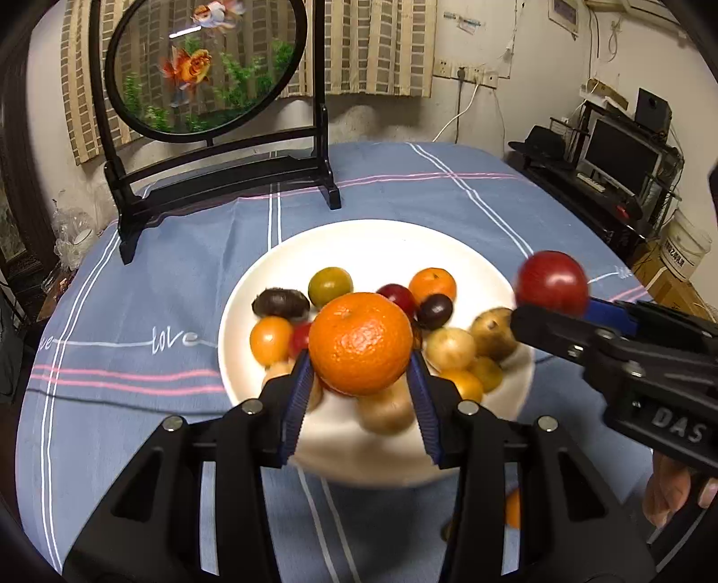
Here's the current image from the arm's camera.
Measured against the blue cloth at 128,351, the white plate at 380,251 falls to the right in the image.
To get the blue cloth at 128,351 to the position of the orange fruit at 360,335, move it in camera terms 23.4 cm to the right, 4.9 cm up and 9.8 cm back.
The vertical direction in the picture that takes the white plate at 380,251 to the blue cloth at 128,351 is down.
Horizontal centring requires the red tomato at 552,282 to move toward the left.
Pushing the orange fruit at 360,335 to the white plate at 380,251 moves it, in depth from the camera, farther
